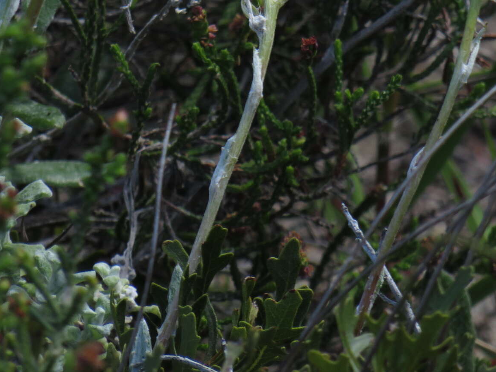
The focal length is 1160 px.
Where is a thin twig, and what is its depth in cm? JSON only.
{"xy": [385, 272], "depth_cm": 31.7}
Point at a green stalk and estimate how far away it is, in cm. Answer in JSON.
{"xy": [254, 90], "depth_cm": 31.0}
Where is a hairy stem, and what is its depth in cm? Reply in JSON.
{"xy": [448, 103], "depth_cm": 31.2}
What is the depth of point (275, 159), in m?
0.392
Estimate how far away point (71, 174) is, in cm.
39.2
